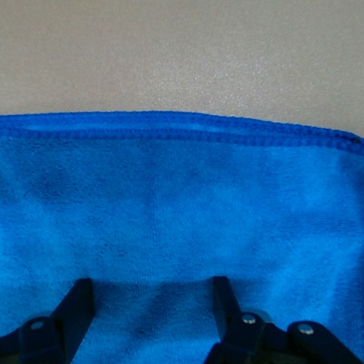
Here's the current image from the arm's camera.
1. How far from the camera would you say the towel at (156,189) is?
14.2 cm
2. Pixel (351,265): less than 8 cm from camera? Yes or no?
No
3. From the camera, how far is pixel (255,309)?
15.4 cm
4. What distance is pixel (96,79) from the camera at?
13.6 cm
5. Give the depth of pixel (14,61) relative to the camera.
13.2 cm
